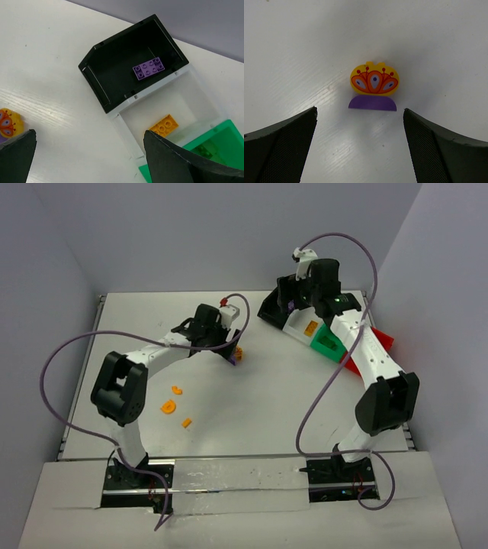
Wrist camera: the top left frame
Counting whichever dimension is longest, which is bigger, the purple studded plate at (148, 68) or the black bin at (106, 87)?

the black bin

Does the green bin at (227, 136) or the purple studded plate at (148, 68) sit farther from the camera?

the purple studded plate

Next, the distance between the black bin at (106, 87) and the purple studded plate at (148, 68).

9.9 cm

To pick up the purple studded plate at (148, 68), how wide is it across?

3.3 cm

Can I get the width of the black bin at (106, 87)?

11.9 cm

